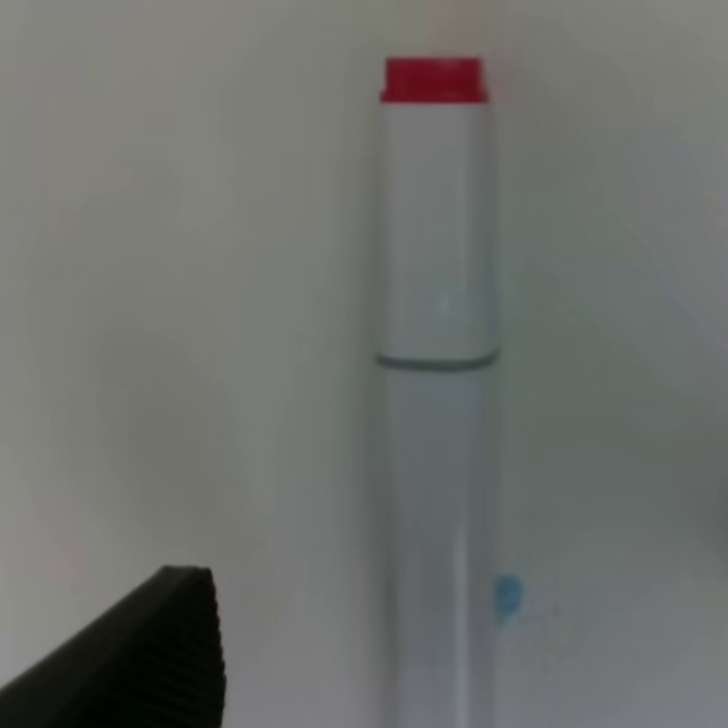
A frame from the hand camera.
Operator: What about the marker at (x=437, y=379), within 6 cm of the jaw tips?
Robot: Yep.
